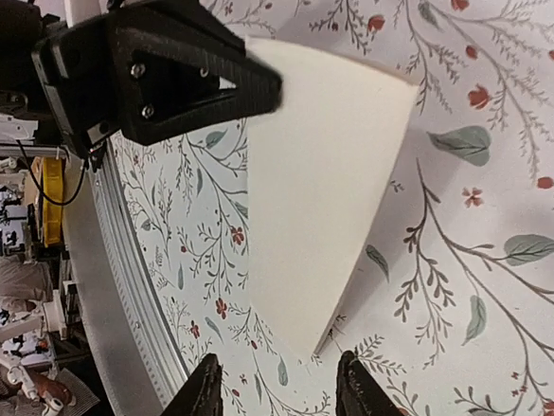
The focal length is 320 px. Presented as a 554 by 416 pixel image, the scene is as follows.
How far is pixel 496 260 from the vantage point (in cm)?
12.9

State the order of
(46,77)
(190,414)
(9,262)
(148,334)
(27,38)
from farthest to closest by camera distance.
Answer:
(9,262) → (148,334) → (27,38) → (46,77) → (190,414)

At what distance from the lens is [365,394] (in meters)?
0.068

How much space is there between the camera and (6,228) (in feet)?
8.717

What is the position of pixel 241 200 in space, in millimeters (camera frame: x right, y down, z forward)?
(-28, -6, 254)

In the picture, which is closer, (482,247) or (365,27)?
(482,247)

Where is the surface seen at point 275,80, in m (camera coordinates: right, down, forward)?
(-0.001, -0.044, 0.106)

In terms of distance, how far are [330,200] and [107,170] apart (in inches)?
19.56

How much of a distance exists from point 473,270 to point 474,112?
7.8cm

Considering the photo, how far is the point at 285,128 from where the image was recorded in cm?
11.7

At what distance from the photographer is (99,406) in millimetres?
751

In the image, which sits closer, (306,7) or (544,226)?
(544,226)

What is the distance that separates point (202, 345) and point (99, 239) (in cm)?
35.2

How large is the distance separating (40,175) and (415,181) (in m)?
1.011

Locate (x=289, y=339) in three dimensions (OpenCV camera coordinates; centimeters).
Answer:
(0.9, 9.1, 21.2)

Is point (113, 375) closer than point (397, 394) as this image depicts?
No

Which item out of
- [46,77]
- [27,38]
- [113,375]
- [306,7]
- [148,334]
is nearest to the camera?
[46,77]

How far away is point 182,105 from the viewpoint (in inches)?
5.44

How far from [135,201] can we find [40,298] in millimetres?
2675

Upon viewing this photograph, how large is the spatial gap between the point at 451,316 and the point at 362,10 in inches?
7.29

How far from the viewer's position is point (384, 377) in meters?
0.171

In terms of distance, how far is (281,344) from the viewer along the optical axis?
0.229 metres

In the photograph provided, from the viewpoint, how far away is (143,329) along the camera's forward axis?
409 mm
